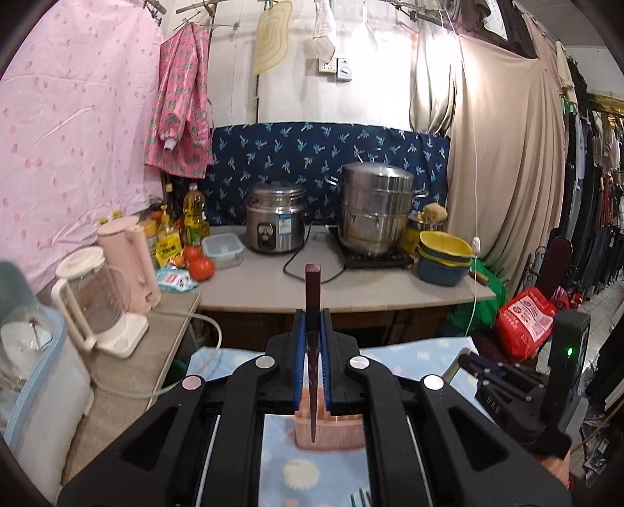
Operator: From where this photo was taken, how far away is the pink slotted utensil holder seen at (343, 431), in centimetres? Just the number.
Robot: 27.7
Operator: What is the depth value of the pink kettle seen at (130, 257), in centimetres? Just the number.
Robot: 45.7
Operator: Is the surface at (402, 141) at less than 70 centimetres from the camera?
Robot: no
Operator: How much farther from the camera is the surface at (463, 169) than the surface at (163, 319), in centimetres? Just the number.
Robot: 40.0
